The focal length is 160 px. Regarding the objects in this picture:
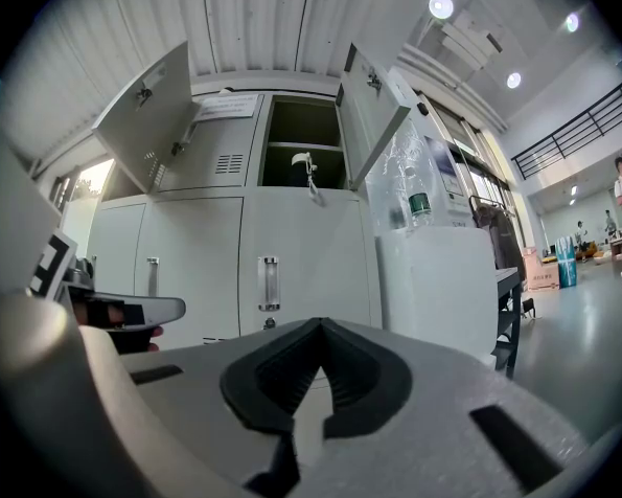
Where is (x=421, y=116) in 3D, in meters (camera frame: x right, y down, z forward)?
(1.386, -1.665, 1.332)

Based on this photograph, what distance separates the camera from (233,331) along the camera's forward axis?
11.56 inches

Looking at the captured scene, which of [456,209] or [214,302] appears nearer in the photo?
[214,302]

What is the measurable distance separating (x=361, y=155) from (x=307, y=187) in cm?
15.0

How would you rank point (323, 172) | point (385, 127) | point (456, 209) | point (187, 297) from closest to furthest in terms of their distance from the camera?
point (385, 127) → point (187, 297) → point (323, 172) → point (456, 209)

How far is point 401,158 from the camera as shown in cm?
61.0

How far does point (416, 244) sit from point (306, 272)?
26.3cm

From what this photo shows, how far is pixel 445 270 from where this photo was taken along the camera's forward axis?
32.9cm

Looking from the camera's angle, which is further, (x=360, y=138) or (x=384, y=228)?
(x=384, y=228)

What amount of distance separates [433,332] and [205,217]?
0.602 meters

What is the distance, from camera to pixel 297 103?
0.465 m

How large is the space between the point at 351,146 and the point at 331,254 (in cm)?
30.7

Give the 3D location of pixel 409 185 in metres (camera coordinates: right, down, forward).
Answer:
(0.334, -0.214, 0.455)

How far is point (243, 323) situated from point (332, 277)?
213 mm

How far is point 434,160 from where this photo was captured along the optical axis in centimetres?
112.4

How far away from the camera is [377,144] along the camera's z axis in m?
0.238

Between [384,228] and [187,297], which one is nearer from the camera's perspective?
[187,297]

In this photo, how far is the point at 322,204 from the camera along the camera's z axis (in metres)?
0.369

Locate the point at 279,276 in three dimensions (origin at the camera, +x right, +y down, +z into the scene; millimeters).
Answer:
(-65, 57, 321)

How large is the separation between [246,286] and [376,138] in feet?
1.269

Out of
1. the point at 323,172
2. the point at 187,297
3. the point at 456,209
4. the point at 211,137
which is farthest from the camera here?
the point at 456,209

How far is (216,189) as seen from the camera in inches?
13.47

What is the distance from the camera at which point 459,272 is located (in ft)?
1.109
